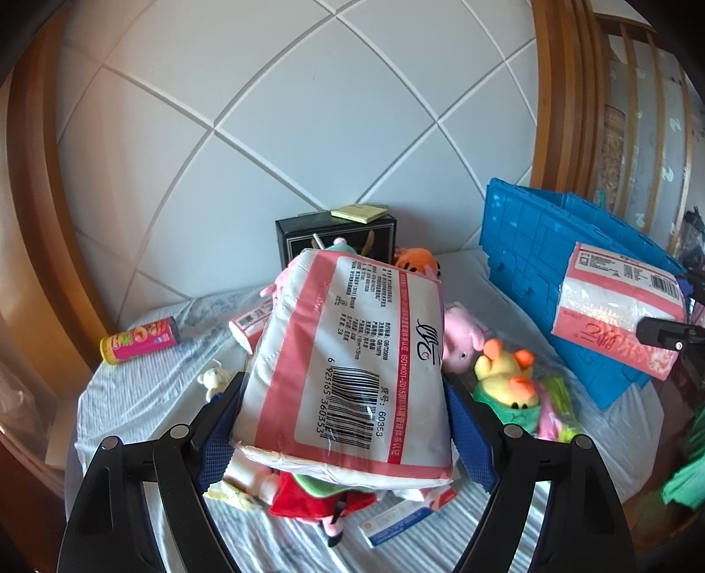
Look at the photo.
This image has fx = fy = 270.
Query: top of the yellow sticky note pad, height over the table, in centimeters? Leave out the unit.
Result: 19.5
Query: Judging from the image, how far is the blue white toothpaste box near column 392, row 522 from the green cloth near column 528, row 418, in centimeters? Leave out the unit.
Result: 24.5
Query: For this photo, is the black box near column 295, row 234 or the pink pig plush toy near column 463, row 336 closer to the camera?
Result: pink pig plush toy
